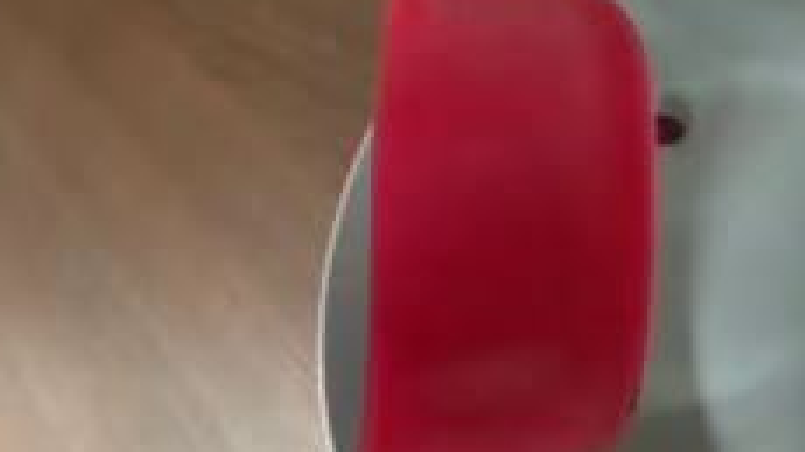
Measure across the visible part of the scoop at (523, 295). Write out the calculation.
True size ~ 2.4 cm
Edge pixels: (374, 286), (646, 304)
Apparent size = sqrt((646 - 374)**2 + (304 - 286)**2) = 273 px
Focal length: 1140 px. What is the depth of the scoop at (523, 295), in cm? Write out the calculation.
Distance from the camera = focal length * true size / apparent size = 1140 * 2.4 / 273 = 10.0 cm
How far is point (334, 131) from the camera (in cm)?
38.2
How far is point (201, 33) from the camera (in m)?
0.47
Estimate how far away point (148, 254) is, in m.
0.46
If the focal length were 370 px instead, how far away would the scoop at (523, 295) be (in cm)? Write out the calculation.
Distance from the camera = focal length * true size / apparent size = 370 * 2.4 / 273 = 3.3 cm
